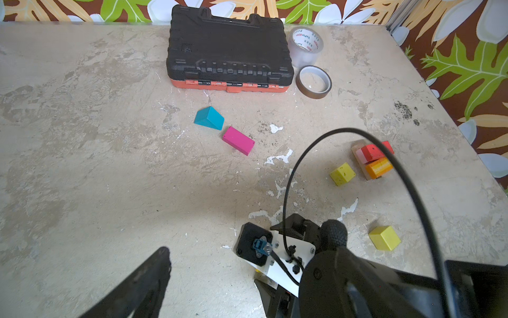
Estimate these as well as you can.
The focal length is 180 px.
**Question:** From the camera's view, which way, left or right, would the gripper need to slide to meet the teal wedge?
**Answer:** left

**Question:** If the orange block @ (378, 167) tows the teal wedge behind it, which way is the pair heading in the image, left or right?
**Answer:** right

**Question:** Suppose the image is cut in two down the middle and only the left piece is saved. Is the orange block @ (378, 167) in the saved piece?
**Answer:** no

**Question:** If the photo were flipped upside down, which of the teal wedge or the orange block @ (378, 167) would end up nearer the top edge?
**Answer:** the orange block

